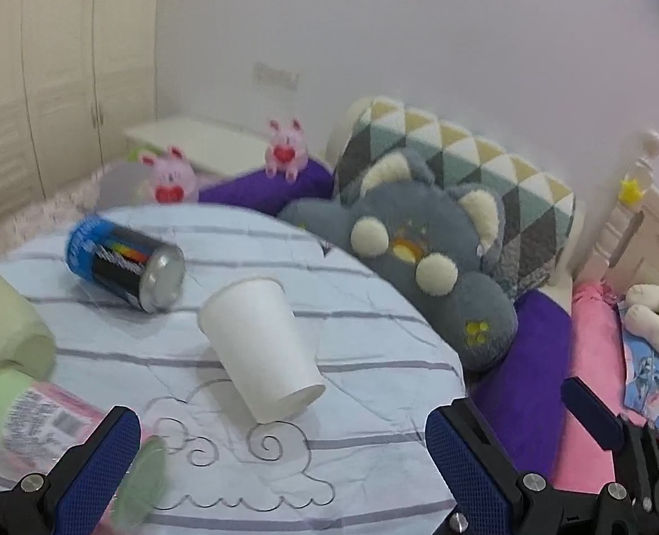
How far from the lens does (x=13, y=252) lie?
0.947ft

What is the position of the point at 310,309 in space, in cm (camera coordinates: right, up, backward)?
(-1.8, -4.0, -32.2)

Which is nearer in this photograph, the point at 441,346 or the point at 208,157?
the point at 441,346

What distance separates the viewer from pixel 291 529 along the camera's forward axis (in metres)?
0.17

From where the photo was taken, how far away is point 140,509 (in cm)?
14.0

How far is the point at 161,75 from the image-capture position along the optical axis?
161.7 cm

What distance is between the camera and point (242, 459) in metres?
0.20

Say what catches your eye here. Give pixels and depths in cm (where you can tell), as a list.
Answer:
- blue can [126,264]: 24.9 cm
- pale green cup [0,322]: 16.2 cm
- pink-labelled jar [59,445]
- grey plush cushion [427,261]: 75.4 cm
- white paper cup [260,346]: 21.3 cm

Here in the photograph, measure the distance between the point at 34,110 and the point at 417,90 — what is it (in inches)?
68.55

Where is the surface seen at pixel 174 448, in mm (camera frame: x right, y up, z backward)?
(-102, -120, -190)

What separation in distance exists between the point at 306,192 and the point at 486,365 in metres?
0.61

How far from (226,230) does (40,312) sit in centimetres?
23.2

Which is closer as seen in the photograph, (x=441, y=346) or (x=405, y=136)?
(x=441, y=346)

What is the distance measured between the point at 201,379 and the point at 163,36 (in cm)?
204.5

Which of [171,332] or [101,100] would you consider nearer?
[171,332]

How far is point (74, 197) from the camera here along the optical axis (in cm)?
114.9

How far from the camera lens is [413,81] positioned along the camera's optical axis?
96.9cm

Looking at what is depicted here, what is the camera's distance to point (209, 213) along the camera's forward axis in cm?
42.0
